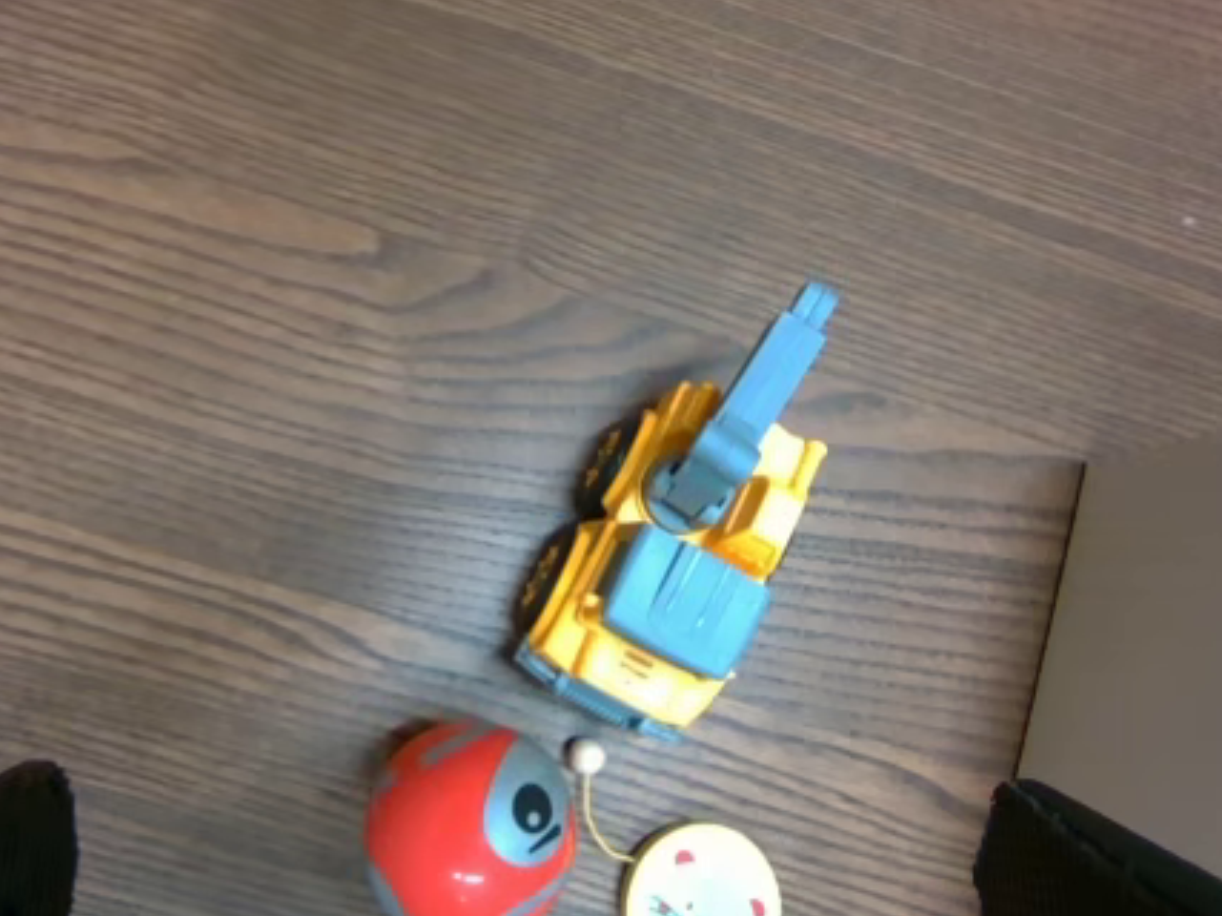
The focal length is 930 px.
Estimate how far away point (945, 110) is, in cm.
35.6
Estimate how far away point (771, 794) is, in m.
0.302
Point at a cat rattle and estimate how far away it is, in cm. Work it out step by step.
Pixel: (696, 905)
Endpoints: (624, 882), (750, 843)
Span in pixels = sqrt((750 - 624)^2 + (882 - 843)^2) = 132 px
Actual span: about 4.2 cm
Depth = focal length * actual span / span in pixels = 930 * 4.2 / 132 = 29.6 cm
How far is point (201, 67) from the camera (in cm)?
31.2
